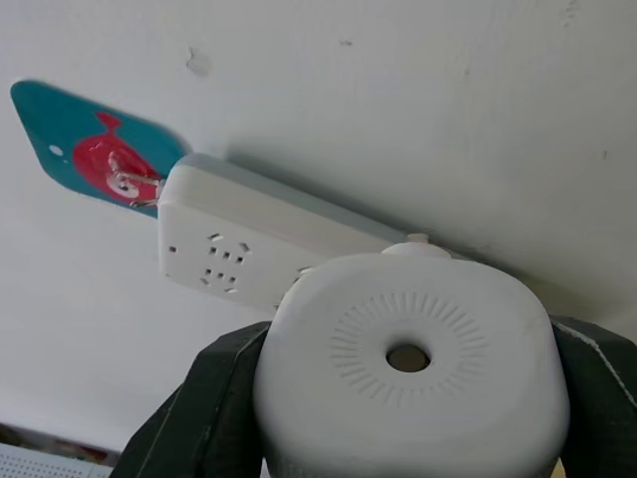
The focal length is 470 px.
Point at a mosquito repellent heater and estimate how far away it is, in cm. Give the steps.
Location: (412, 402)
Edge pixels: (255, 406), (567, 406)
Apparent size = 567 - 255 = 312 px
True size ~ 5.2 cm
Distance = focal length * true size / apparent size = 470 * 5.2 / 312 = 7.8 cm
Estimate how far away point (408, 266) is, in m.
0.096
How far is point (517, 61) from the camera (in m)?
0.143
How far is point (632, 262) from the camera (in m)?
0.213
